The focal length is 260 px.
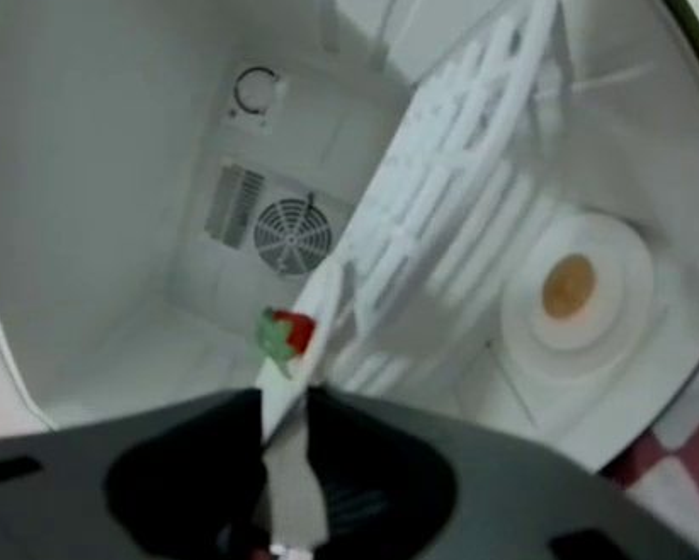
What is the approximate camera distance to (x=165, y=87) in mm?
124

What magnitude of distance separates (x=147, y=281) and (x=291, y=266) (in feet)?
0.548

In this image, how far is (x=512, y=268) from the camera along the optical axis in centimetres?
28.4

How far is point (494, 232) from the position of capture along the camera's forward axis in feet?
0.892

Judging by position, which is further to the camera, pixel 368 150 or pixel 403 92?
pixel 368 150

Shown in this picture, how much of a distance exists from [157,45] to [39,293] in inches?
7.32

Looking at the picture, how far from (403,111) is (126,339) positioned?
14.56 inches

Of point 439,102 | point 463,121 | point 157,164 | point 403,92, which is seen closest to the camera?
point 463,121

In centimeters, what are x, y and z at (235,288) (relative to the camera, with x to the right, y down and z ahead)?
(-13.3, 1.1, 28.1)

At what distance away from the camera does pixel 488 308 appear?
0.985 ft

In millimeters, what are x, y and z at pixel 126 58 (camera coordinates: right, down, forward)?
(-119, -132, 80)

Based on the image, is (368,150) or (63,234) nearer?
(63,234)

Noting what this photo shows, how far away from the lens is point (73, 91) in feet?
0.199

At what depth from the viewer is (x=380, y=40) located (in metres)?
0.131

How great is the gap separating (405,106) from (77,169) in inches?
10.19

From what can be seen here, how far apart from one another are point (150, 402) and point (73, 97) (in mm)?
256

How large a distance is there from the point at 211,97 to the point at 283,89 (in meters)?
0.069

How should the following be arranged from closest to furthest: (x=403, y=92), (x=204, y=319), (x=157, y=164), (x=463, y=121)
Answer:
(x=463, y=121) < (x=157, y=164) < (x=403, y=92) < (x=204, y=319)

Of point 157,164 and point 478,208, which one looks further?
point 478,208

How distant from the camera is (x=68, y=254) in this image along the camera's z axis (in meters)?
0.105

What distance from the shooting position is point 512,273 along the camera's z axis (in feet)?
0.922

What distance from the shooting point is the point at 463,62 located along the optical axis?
101 millimetres

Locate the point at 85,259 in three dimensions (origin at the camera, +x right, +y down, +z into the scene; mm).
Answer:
(-190, -13, 123)
